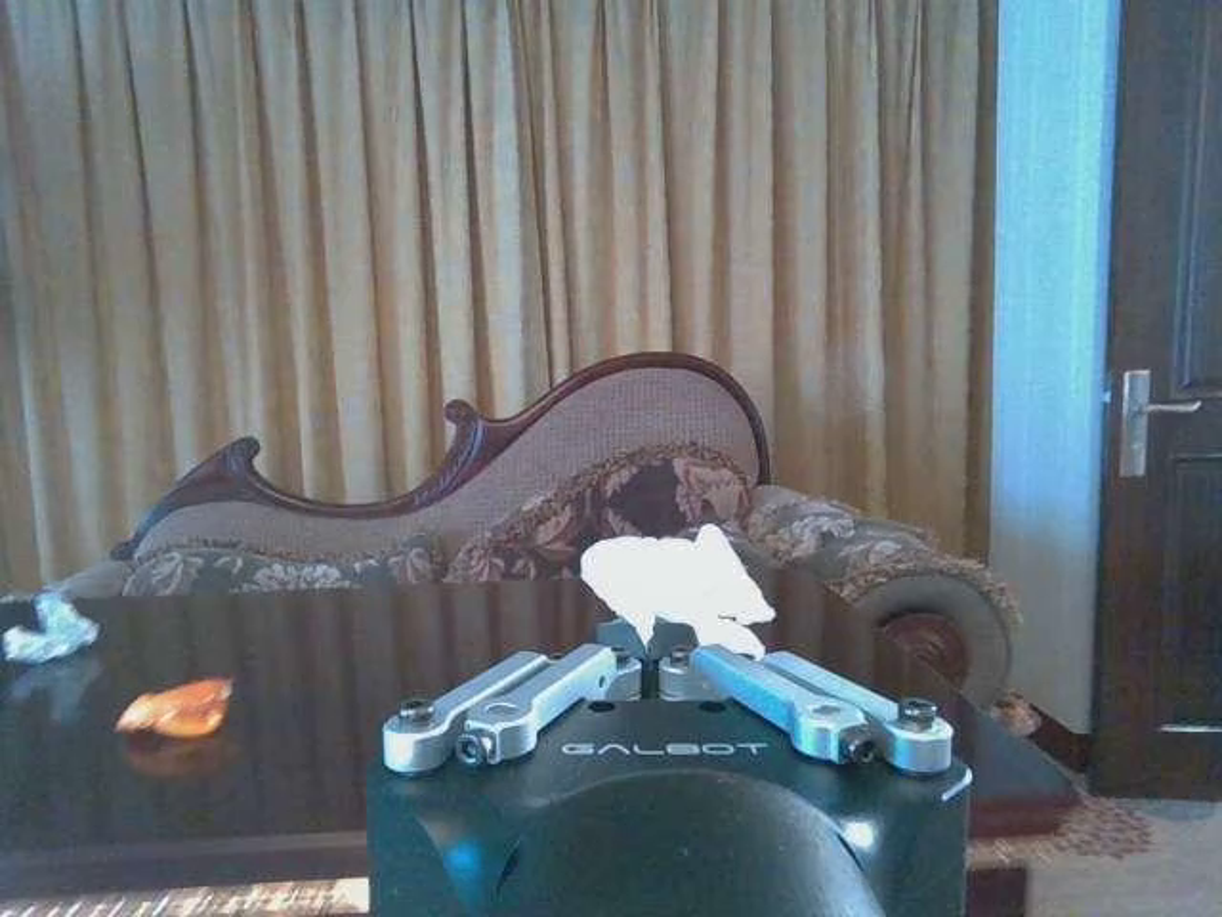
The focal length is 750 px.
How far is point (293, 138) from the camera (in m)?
2.32
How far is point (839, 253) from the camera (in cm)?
251.1
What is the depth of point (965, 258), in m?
2.53
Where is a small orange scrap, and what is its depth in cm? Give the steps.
Position in the image: (188, 711)
Opposite edges: (126, 707), (226, 707)
Apparent size = 226 − 126 = 100 px
True size ≈ 6.1 cm
Depth = focal length × true size / apparent size = 750 × 6.1 / 100 = 45.8 cm
